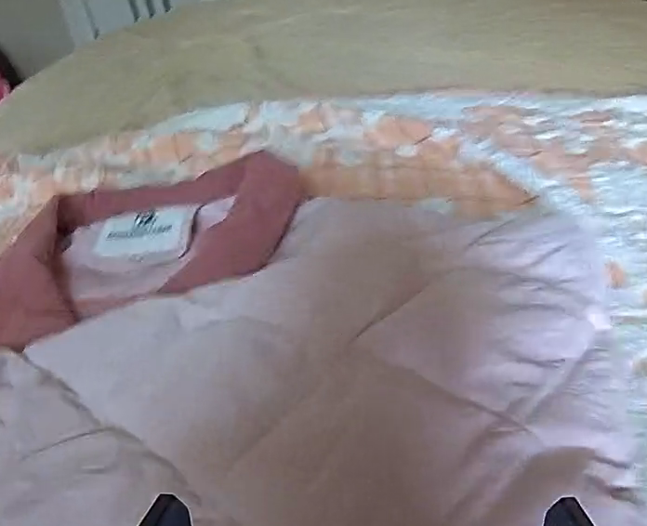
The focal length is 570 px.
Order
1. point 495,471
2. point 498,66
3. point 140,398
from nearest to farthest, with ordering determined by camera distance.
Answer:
1. point 495,471
2. point 140,398
3. point 498,66

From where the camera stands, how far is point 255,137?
51.3cm

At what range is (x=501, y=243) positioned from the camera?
248 millimetres

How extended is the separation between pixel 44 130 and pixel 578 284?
2.664ft

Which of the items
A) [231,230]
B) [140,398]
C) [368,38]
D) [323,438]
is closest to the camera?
[323,438]

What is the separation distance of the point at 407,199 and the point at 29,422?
277 mm

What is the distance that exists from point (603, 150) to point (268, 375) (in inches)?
13.31

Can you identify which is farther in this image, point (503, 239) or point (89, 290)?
point (89, 290)

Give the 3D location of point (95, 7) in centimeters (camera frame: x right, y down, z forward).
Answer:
(-132.5, -152.5, 291.0)

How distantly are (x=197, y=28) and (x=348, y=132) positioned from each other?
0.791 meters

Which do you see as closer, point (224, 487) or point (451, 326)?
point (224, 487)

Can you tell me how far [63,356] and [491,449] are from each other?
200 millimetres

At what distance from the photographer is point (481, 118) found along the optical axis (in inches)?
18.93

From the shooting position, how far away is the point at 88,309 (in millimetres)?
339

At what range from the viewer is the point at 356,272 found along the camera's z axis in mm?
248

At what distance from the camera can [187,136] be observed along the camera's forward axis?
1.753ft

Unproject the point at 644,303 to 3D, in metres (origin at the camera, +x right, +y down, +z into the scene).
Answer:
(0.173, 0.017, 0.274)

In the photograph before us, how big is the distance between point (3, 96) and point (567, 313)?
2.247m

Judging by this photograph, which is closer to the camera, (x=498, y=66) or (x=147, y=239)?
(x=147, y=239)

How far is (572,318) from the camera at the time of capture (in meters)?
0.202

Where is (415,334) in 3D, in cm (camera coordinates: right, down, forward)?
(3.5, 2.7, 21.2)

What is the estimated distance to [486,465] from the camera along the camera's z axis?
0.167 m

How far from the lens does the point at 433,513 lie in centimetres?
16.0
